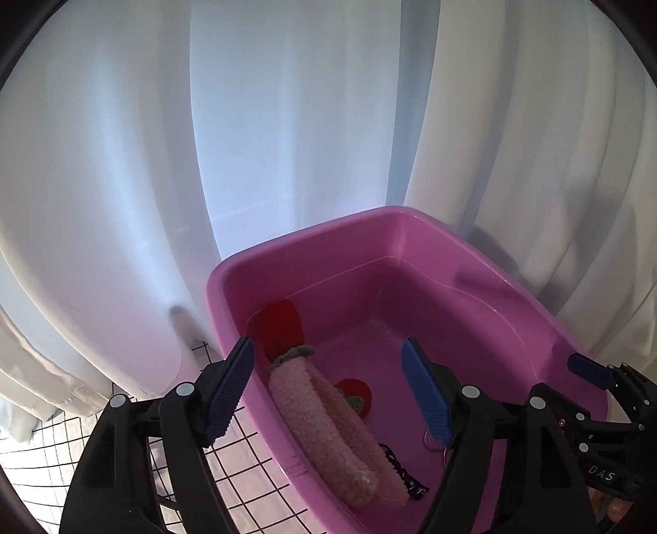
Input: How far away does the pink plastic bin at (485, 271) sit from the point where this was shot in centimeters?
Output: 22.8
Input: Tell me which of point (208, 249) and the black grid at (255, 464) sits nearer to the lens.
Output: point (208, 249)
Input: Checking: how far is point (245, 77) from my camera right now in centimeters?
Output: 15.8
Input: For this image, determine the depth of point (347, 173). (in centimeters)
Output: 24.0
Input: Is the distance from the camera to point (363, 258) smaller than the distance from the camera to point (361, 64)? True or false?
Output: false
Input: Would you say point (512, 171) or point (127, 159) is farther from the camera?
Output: point (512, 171)
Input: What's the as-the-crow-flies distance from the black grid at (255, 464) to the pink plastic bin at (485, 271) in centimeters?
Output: 33.9
